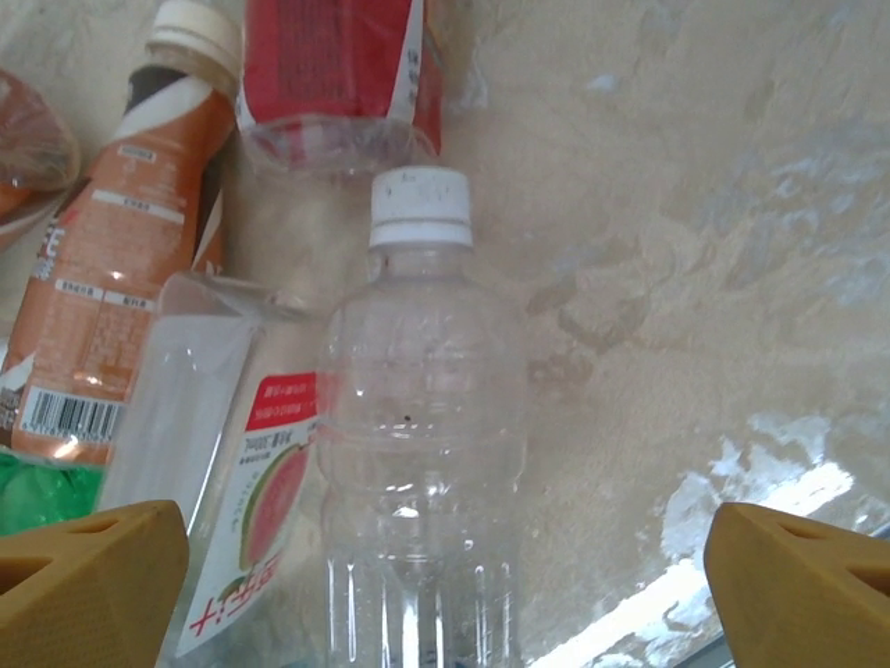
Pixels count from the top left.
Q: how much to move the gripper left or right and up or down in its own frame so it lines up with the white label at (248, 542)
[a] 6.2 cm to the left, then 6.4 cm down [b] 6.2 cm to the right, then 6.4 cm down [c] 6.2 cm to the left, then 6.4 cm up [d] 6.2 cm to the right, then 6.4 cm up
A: [a]
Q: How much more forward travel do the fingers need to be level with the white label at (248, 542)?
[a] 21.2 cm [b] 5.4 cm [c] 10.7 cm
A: [b]
